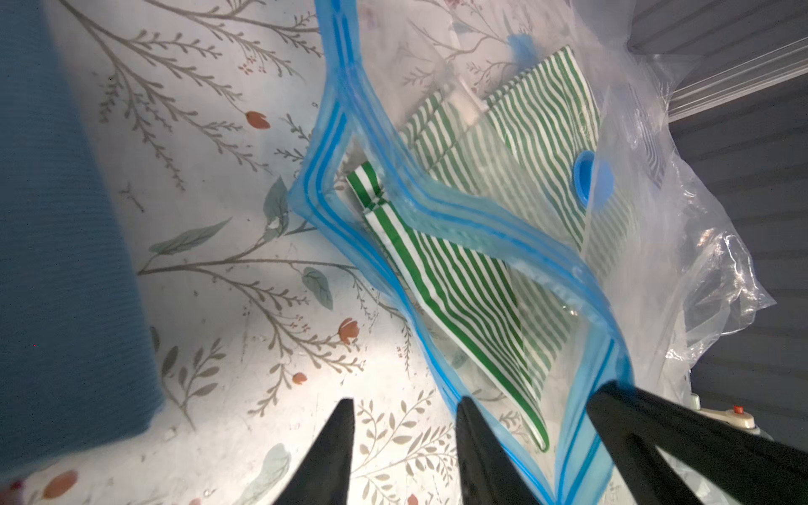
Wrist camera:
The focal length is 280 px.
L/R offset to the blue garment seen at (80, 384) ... 0.077 m to the left
